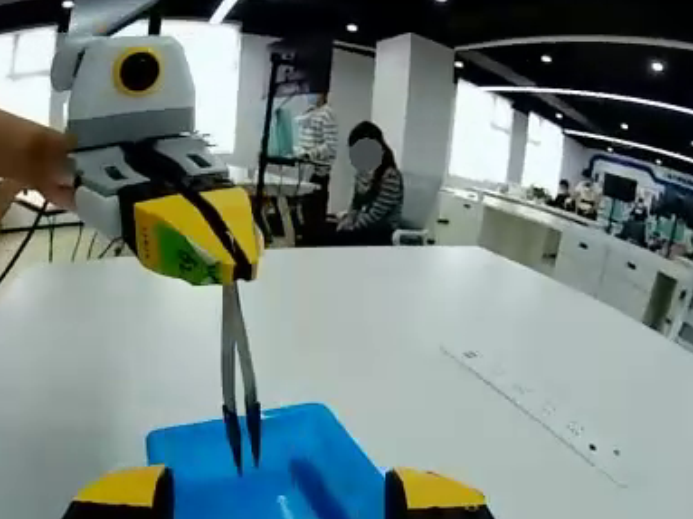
Depth comparison of the spot at x=44, y=353 and the spot at x=6, y=425: the farther is the spot at x=44, y=353.
The 3D distance between the spot at x=73, y=393 and the spot at x=6, y=425 comes to 0.076 m.
The distance from the camera to the spot at x=328, y=398 comes out to 0.338 m.
The depth of the spot at x=2, y=105 is 2.713 m.
Of the spot at x=203, y=179 and the spot at x=531, y=58, the one sitting further away is the spot at x=531, y=58.
